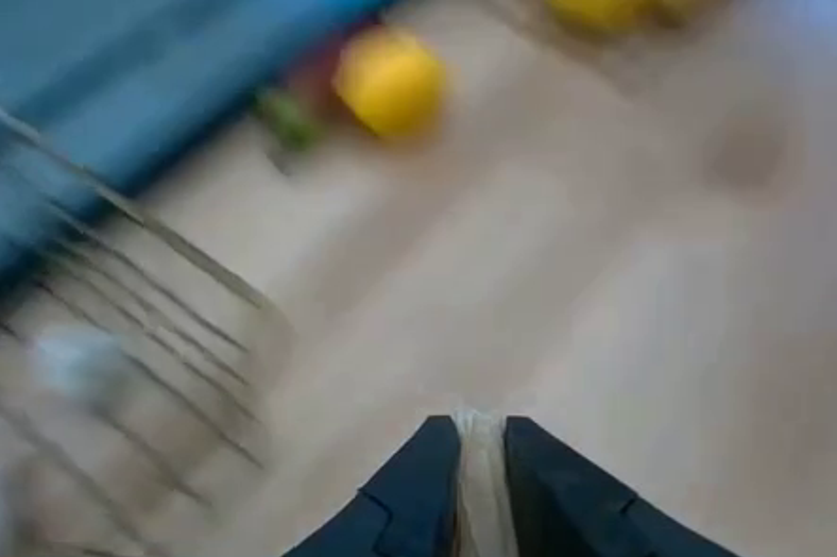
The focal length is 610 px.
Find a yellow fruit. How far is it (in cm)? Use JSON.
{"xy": [392, 72], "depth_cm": 36.1}
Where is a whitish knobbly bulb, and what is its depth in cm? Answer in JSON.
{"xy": [82, 361], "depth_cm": 28.3}
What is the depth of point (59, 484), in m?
0.279
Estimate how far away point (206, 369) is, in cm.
31.1
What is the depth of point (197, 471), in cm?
28.5
